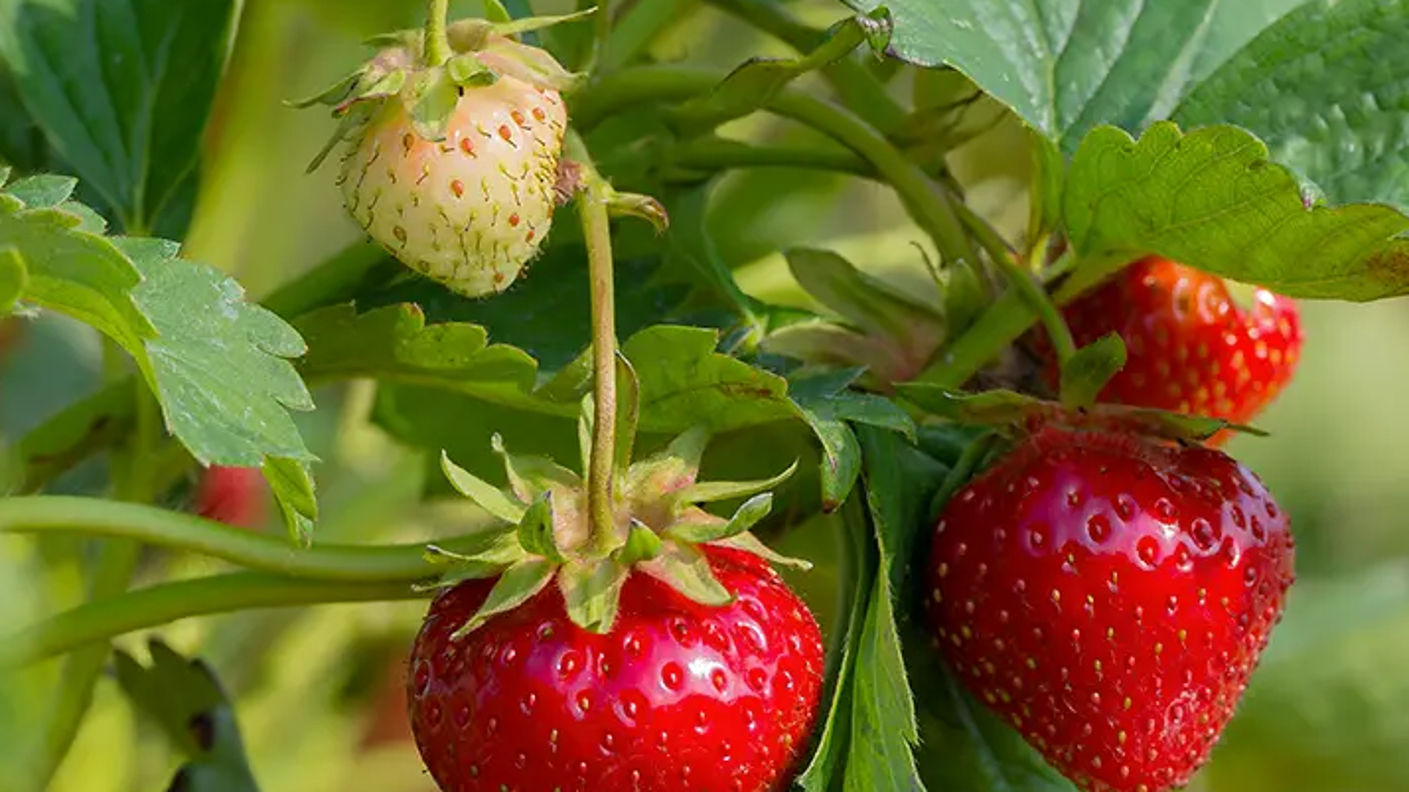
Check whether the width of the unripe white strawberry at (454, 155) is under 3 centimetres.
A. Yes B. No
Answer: A
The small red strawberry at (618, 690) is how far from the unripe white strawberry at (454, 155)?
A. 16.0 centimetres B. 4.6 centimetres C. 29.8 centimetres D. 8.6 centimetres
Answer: B
